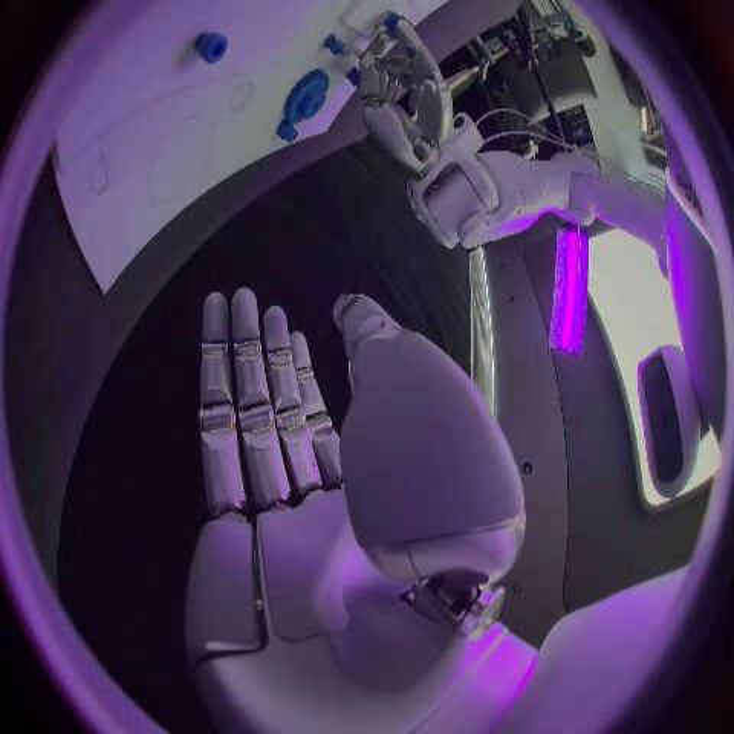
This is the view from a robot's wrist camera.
Which of these is closer to the viewer: pixel [240, 193] or pixel [277, 173]?
a) pixel [277, 173] b) pixel [240, 193]
Answer:
b
Which object lies further away from the lens, pixel [210, 184] or pixel [274, 173]?
a) pixel [274, 173] b) pixel [210, 184]
Answer:
a
What's the depth to pixel [217, 205]?
a) 20.1 centimeters b) 29.2 centimeters c) 42.6 centimeters d) 62.1 centimeters
Answer:
a
how far apart pixel [217, 205] and pixel [240, 193]
a) 2.4 centimeters b) 3.4 centimeters c) 4.9 centimeters d) 1.7 centimeters
Answer:
c
What is the distance between pixel [274, 173] and pixel [277, 173], measured point to point?
a) 2.5 centimeters b) 1.2 centimeters c) 5.2 centimeters
Answer:
b
